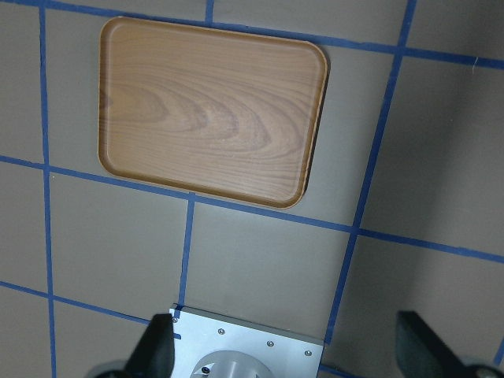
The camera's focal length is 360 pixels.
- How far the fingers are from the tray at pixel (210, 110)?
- 38.2 centimeters in a straight line.
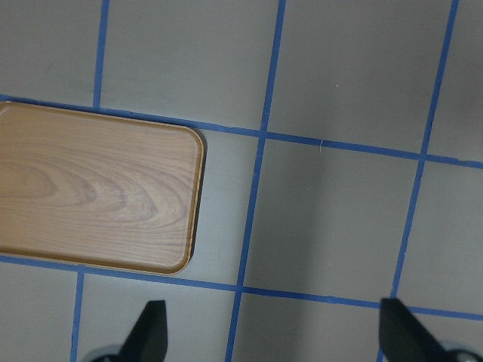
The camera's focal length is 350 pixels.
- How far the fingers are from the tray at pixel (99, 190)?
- 41.7 centimeters in a straight line.
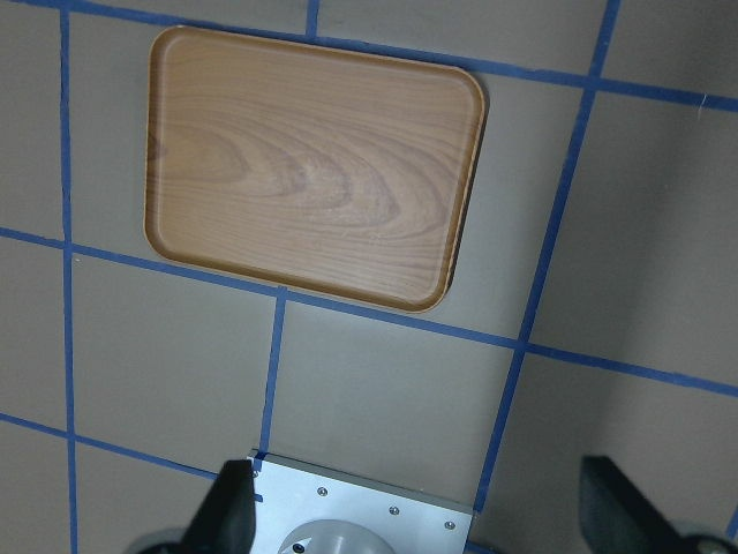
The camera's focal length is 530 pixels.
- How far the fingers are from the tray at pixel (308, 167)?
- 37.8 centimeters in a straight line.
